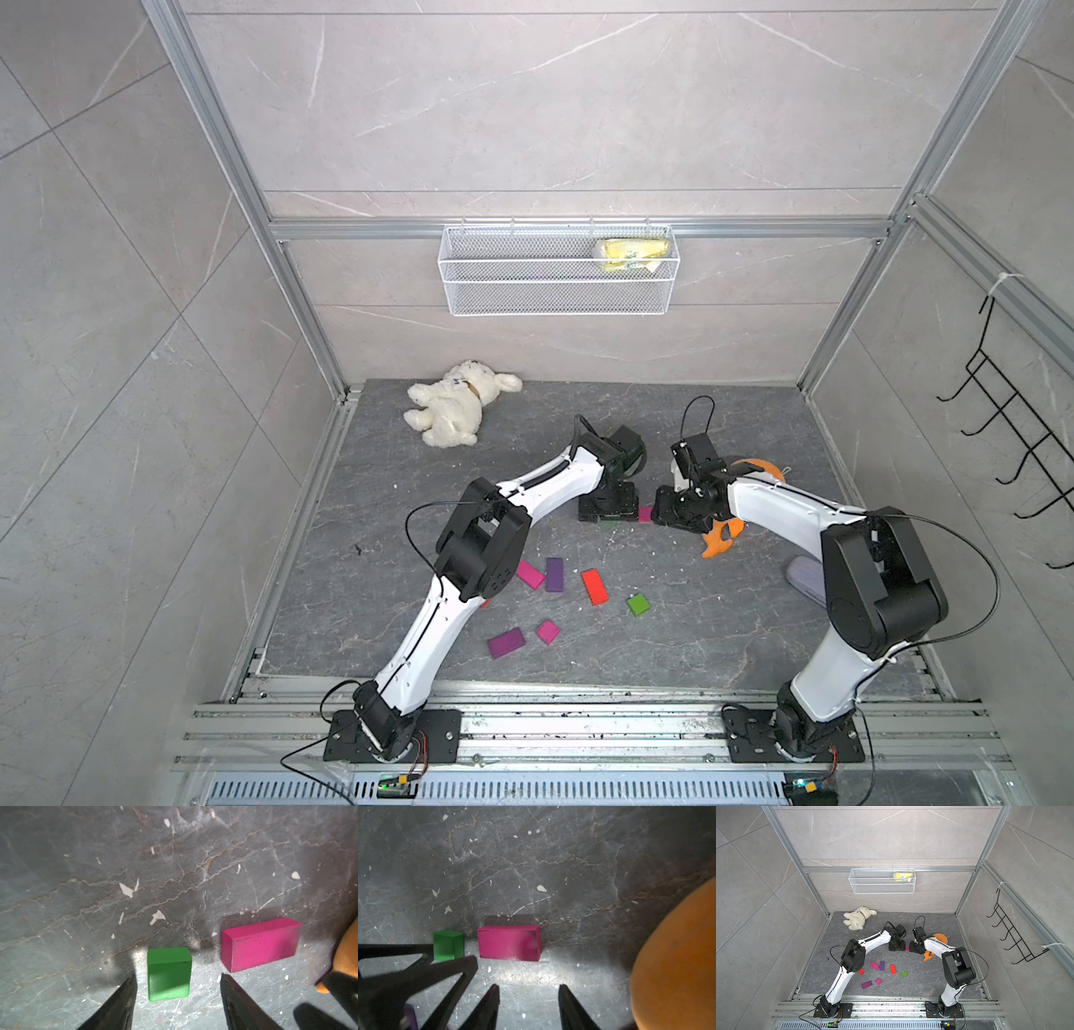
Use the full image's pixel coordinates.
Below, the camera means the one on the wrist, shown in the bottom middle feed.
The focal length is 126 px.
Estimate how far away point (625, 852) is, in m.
0.097
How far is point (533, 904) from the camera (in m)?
0.121
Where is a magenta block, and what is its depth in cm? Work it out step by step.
Pixel: (508, 943)
Edges: (509, 926), (509, 959)
Apparent span = 959 − 926 = 33 px
Physical span ≈ 2.9 cm
Distance from the camera = focal length × physical span / apparent span = 126 × 2.9 / 33 = 11.1 cm
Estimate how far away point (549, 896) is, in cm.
11.6
